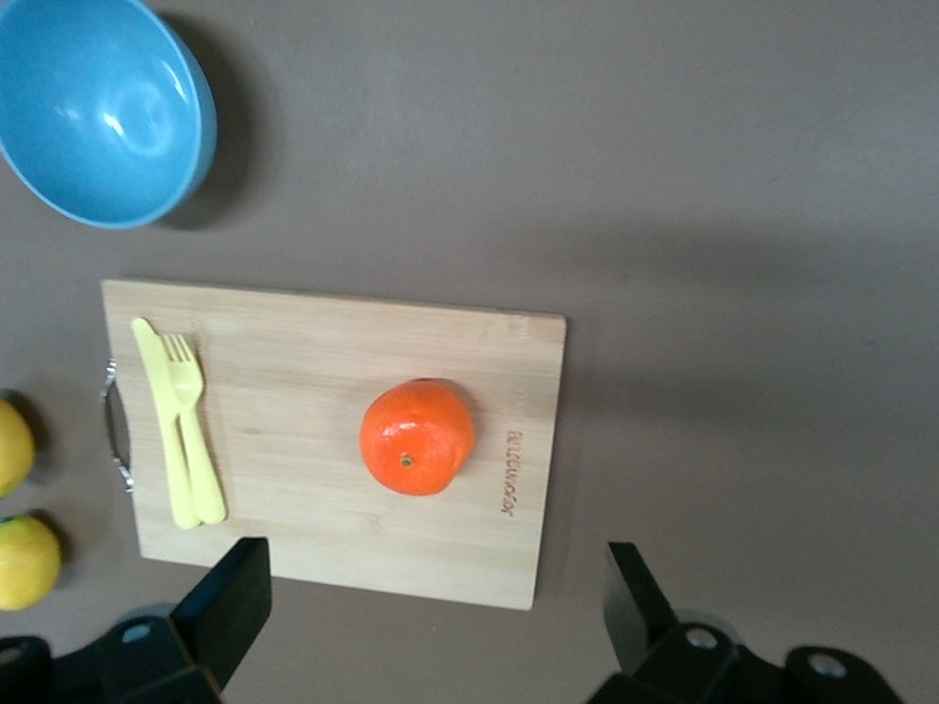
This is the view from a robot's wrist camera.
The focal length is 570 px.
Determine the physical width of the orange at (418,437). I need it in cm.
7.1

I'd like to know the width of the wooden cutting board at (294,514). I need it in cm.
32.6

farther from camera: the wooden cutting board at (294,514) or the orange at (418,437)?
wooden cutting board

